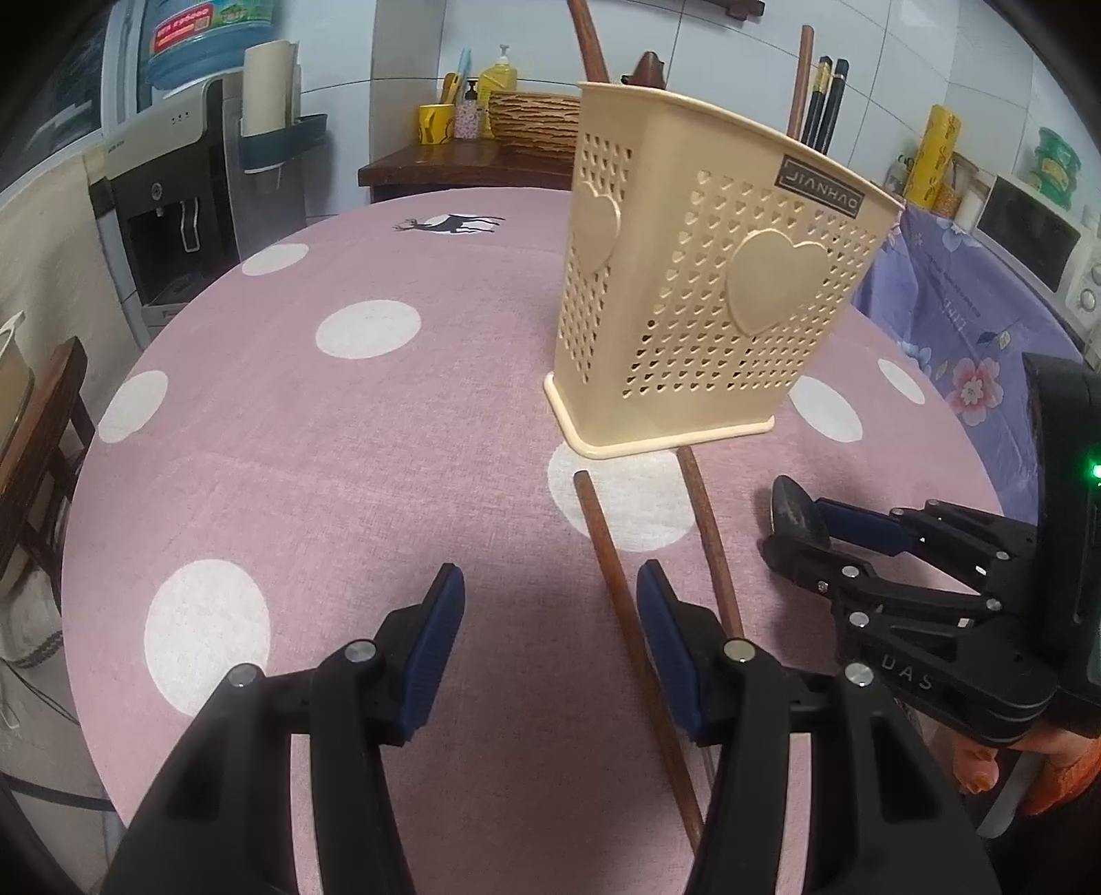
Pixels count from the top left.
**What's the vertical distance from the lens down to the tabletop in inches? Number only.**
5.8

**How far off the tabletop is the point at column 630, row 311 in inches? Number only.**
3.1

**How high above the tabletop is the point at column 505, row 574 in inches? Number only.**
0.0

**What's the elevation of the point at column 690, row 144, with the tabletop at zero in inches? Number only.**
5.5

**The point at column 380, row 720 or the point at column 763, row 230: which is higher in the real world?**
point at column 763, row 230

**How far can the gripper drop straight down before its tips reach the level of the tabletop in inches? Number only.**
1.0

